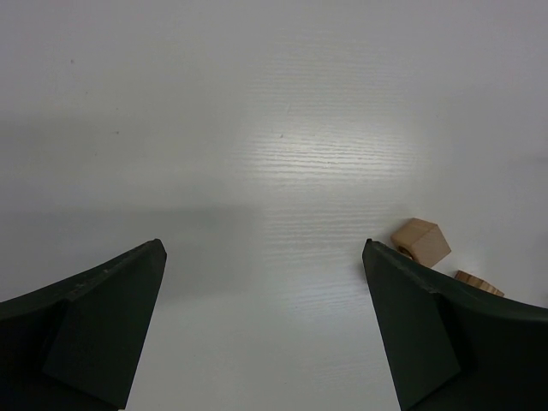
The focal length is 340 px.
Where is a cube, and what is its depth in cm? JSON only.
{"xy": [419, 240], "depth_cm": 26.9}
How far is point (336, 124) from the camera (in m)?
0.269
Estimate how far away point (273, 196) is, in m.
0.265
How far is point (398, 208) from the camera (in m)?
0.293
